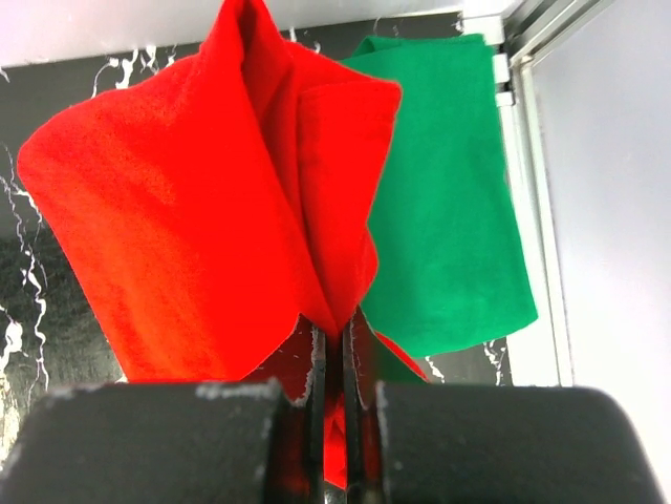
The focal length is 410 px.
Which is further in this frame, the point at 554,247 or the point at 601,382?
the point at 554,247

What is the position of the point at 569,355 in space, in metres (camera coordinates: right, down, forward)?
(0.191, 0.082, 0.339)

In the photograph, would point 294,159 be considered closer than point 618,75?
Yes

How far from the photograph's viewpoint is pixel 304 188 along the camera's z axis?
0.133 meters

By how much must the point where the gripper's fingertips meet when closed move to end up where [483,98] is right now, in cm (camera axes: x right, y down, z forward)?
(10.6, -13.3, 14.5)

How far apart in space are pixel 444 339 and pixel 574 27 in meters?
0.228

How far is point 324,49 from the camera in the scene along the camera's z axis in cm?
29.4

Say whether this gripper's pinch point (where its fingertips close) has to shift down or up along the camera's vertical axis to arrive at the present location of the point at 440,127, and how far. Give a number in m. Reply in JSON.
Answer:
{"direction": "up", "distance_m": 0.111}

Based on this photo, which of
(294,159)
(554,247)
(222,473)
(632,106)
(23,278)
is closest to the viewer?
(222,473)

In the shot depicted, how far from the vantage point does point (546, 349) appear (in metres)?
0.338

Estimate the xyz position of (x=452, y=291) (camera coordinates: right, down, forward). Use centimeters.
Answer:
(8.0, 2.5, 29.3)

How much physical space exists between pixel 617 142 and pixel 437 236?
0.411 feet

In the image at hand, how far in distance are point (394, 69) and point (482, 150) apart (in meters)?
0.085

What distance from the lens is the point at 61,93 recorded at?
0.925 ft

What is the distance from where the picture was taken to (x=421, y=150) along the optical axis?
0.952 feet

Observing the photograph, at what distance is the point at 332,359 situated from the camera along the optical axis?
0.324 ft

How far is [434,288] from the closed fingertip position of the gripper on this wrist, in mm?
160

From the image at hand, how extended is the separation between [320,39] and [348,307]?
24.1 cm

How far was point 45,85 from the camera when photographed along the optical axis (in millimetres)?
281

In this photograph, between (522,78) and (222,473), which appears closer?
(222,473)

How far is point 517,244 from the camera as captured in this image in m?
0.294

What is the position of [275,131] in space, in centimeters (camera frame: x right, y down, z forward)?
(-2.2, -4.2, 13.7)

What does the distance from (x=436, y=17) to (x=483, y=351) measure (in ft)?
0.822

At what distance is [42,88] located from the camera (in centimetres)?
28.1

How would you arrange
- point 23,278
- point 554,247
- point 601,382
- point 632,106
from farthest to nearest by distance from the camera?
point 554,247, point 601,382, point 23,278, point 632,106

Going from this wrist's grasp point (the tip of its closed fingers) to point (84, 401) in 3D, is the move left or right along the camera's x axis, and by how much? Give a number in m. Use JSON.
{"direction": "left", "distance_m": 0.019}
